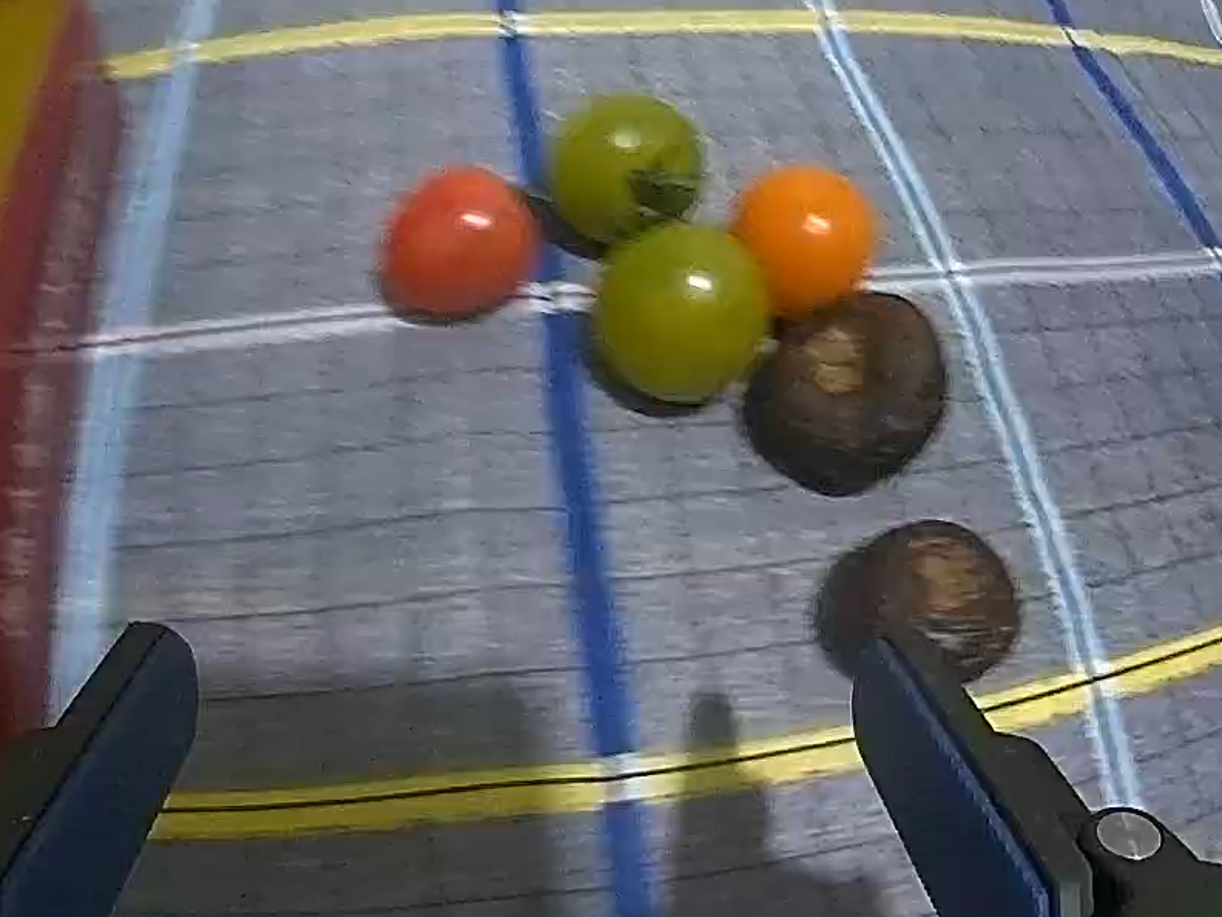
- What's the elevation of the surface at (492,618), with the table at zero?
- 0.0 centimeters
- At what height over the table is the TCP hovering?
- 4.3 centimeters
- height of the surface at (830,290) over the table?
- 2.1 centimeters
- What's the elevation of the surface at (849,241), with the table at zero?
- 2.7 centimeters
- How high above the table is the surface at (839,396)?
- 2.1 centimeters
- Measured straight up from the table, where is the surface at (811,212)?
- 3.0 centimeters
